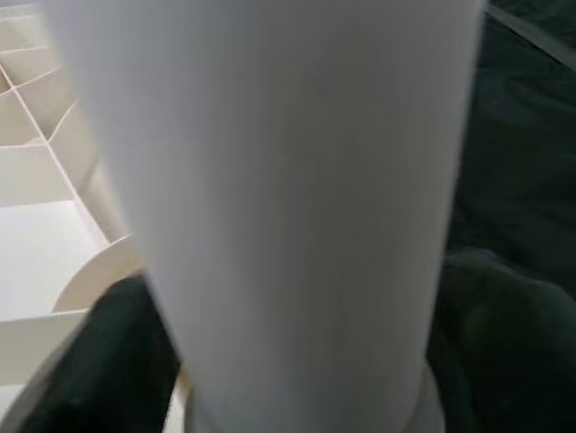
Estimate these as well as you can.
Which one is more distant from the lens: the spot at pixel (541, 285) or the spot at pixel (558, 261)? the spot at pixel (558, 261)
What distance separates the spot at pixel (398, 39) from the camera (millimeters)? 42mm
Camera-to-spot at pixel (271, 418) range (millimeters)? 60mm
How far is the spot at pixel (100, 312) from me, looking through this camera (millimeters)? 68mm
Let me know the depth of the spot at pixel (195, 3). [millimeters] 42mm
